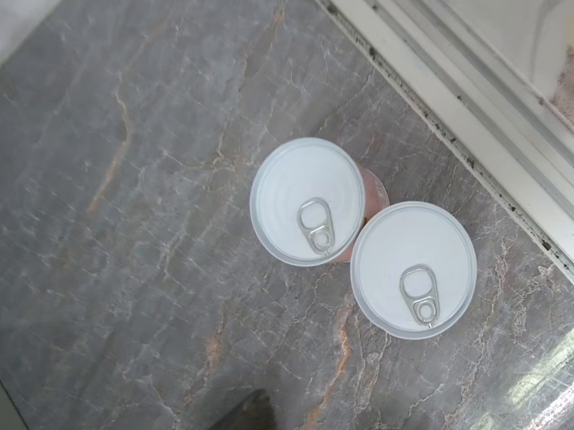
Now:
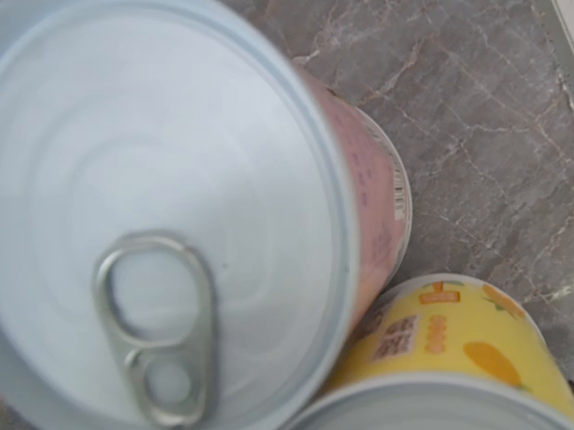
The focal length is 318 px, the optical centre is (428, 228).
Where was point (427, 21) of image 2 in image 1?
[374, 125]
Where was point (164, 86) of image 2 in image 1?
[308, 161]
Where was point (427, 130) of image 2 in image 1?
[385, 164]
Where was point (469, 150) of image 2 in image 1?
[403, 166]
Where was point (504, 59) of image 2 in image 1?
[407, 129]
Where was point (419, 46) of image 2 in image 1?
[374, 135]
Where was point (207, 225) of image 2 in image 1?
[323, 192]
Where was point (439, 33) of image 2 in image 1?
[380, 128]
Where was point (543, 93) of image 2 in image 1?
[425, 136]
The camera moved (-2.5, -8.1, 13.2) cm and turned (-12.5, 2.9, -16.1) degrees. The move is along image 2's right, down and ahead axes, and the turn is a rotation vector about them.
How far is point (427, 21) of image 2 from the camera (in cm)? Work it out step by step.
Match in image 1: (374, 125)
Lens distortion: small, but non-square pixels can throw off triangulation
Depth: about 10.2 cm
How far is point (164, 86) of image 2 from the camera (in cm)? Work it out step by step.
Match in image 1: (308, 161)
Lens distortion: small, but non-square pixels can throw off triangulation
Depth: about 4.9 cm
